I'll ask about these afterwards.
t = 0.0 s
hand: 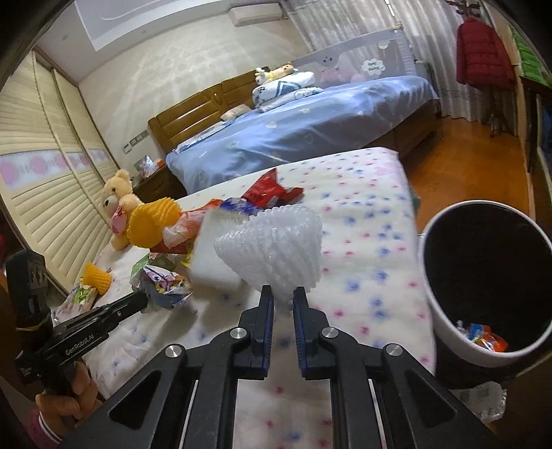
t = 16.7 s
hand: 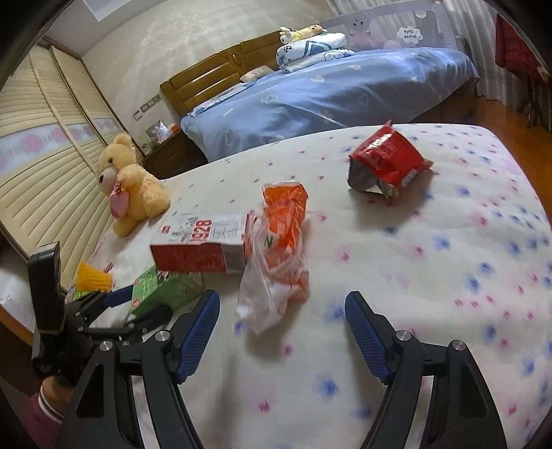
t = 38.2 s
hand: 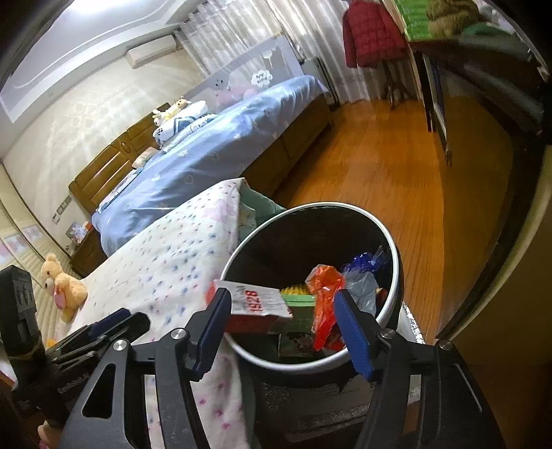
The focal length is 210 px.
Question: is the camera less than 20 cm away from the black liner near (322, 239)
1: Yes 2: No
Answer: 2

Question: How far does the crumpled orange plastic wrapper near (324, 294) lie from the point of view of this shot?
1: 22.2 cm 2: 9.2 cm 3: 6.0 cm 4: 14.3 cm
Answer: 1

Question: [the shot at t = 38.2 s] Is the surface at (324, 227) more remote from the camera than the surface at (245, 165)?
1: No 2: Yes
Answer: 1

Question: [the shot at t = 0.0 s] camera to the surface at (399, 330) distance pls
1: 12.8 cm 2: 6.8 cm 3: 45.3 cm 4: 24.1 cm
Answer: 1

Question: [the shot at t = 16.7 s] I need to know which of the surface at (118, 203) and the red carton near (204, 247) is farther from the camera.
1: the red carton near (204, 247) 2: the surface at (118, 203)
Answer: 2

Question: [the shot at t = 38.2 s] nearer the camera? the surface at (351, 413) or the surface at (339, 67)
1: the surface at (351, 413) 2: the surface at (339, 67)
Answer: 1

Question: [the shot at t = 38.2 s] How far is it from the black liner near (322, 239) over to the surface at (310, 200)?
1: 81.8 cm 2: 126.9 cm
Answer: 1

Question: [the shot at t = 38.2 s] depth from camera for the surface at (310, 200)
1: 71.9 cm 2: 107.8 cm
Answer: 2

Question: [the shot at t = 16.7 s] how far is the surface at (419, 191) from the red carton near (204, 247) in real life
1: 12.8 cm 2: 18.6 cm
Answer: 2

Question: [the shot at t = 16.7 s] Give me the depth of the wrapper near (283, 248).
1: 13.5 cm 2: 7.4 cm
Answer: 1

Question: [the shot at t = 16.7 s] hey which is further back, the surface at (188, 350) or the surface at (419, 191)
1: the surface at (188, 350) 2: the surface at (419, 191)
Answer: 2

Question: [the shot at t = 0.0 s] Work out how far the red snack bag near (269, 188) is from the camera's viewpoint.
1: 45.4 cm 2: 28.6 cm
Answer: 2

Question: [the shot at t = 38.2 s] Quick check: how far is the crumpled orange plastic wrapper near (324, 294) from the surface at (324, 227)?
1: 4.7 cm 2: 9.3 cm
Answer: 2

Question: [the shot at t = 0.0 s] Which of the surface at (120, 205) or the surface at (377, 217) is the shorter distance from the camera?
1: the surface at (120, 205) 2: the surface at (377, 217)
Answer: 2

